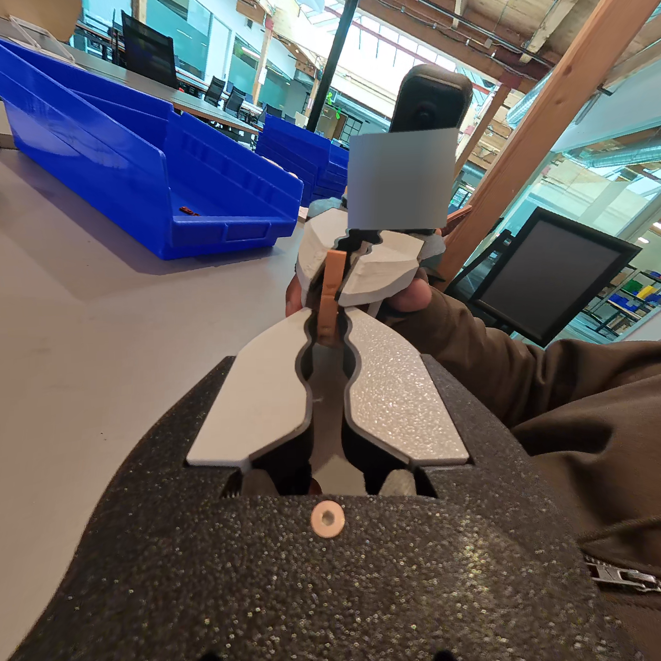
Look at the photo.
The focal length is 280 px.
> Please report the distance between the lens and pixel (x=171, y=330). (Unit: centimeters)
Around 22.0 centimeters.
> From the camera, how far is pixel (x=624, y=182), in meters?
Around 3.323 meters.
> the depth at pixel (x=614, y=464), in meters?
Around 0.210 meters.
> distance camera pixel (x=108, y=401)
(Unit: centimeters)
Around 15.9 centimeters.
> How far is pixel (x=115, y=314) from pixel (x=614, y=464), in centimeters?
Around 39.4 centimeters.
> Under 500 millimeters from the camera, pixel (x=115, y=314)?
Yes.
